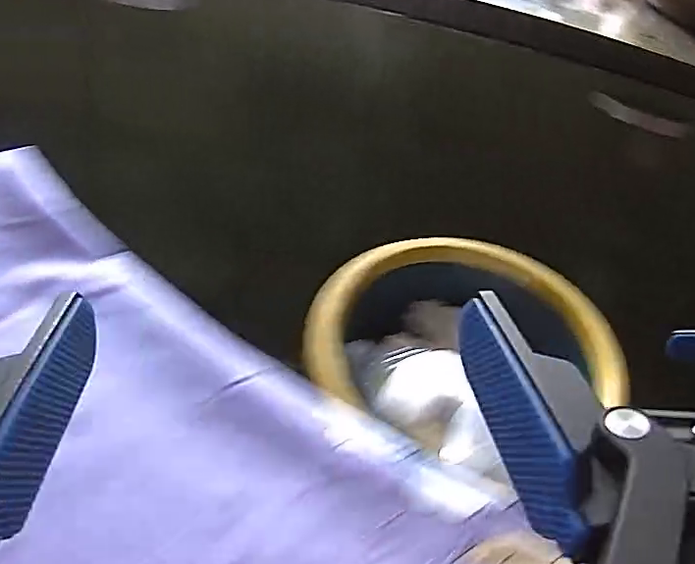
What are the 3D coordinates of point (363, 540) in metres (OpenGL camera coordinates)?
(0.010, -0.121, -0.263)

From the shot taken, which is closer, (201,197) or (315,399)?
(315,399)

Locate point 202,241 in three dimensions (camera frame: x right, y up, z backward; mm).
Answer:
(-221, 59, -909)

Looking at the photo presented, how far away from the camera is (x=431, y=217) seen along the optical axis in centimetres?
79.5

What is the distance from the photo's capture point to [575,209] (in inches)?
29.36

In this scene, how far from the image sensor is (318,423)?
0.299 meters

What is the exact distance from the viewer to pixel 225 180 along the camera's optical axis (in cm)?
81.7

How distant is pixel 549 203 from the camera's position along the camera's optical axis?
74.7 cm

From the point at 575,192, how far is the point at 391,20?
12.67 inches

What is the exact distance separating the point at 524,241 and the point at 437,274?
0.347 metres

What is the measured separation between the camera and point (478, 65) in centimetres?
63.5

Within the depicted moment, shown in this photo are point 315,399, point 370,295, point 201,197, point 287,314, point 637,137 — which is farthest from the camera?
point 287,314

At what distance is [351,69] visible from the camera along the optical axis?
667mm

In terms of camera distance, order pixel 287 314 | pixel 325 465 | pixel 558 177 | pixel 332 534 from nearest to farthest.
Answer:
1. pixel 332 534
2. pixel 325 465
3. pixel 558 177
4. pixel 287 314

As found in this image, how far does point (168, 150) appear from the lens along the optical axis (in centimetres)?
80.1

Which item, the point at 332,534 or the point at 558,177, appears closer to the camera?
the point at 332,534

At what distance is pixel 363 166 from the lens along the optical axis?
2.489 feet

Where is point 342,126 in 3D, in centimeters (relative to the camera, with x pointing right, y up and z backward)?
(-0.6, 19.0, -72.3)

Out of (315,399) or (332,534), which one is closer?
(332,534)

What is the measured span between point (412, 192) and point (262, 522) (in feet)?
1.875

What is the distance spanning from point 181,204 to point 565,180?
1.781 ft

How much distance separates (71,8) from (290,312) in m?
0.574

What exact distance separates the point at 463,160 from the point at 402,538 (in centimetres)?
54.3
